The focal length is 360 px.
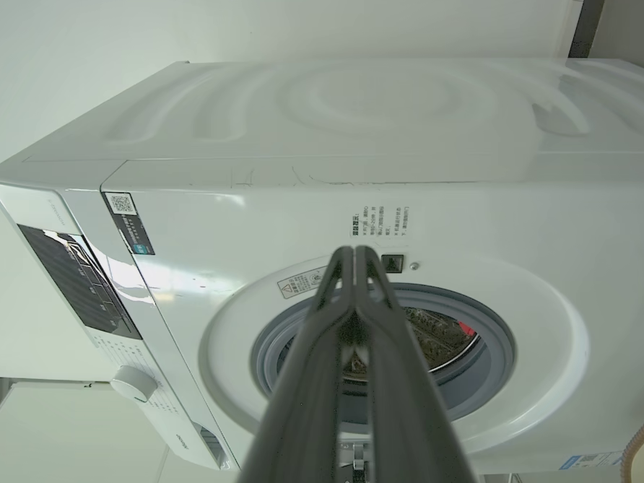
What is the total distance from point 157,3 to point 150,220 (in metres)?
0.632

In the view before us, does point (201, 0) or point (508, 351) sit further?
point (201, 0)

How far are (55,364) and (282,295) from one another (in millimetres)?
1487

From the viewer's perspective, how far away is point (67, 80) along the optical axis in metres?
0.806

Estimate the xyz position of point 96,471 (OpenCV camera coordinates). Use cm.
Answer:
(-72.2, 73.8, 116.6)

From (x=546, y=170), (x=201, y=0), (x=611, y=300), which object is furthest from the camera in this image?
(x=201, y=0)

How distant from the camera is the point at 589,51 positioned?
2.288ft

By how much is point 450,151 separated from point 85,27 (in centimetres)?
82.3

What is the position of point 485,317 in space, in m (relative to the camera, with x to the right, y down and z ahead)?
(0.182, 0.084, 0.384)

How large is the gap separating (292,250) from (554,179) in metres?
0.223

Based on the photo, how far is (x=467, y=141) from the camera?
328mm

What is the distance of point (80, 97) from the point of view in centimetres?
82.6

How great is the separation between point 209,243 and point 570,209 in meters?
0.306

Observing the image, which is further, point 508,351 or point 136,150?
point 508,351

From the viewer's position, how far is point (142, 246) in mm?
329

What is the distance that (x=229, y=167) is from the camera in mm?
310

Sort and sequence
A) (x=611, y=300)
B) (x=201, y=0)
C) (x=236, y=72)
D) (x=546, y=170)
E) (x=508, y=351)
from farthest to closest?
(x=201, y=0)
(x=236, y=72)
(x=508, y=351)
(x=611, y=300)
(x=546, y=170)

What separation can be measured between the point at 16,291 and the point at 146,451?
0.671m

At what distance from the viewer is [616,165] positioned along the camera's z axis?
0.276 m

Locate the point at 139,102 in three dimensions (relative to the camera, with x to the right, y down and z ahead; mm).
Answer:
(-238, -182, 476)

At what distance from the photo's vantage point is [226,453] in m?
0.607

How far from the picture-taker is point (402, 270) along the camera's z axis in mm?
347

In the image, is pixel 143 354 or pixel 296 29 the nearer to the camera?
pixel 143 354
